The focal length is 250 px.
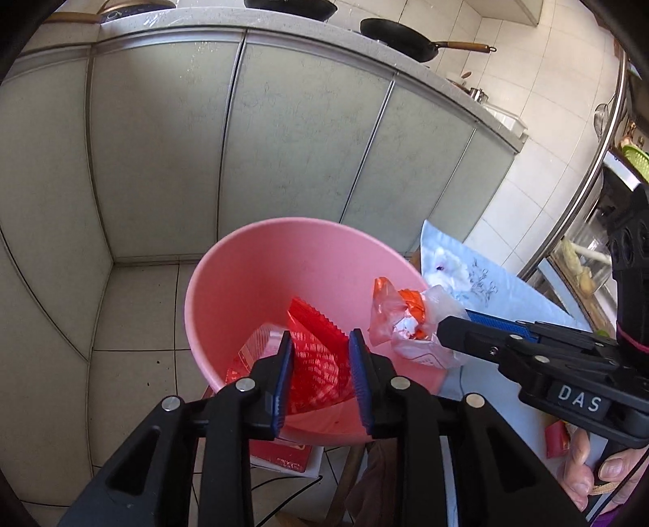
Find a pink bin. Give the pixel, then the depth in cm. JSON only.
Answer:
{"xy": [260, 275], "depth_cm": 28.2}

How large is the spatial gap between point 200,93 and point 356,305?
0.550m

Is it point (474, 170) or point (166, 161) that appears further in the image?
point (474, 170)

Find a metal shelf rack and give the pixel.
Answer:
(585, 189)

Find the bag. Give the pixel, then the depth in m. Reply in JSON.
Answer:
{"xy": [405, 319], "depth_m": 0.152}

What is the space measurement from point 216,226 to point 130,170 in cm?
31.2

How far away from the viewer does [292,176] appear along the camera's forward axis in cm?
65.2

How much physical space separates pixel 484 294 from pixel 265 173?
0.580m

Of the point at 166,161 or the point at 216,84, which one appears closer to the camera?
the point at 216,84

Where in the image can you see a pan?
[398, 37]

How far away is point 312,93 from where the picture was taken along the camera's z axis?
1.602 feet

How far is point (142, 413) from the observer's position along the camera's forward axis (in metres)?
0.421

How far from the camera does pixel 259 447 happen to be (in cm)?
28.6

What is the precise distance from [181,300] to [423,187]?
89.7 centimetres

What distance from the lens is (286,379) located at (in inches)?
3.43

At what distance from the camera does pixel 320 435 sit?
11.9 centimetres

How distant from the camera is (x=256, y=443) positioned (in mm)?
289

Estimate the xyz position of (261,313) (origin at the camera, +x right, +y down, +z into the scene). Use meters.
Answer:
(-0.081, 0.050, 0.323)

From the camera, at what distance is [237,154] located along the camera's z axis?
55.2cm

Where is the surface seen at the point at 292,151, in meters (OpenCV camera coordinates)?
(-0.078, -0.323, 0.595)

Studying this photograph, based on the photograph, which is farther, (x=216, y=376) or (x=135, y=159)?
(x=135, y=159)

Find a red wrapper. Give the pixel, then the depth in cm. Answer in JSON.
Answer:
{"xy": [315, 356], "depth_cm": 11.0}
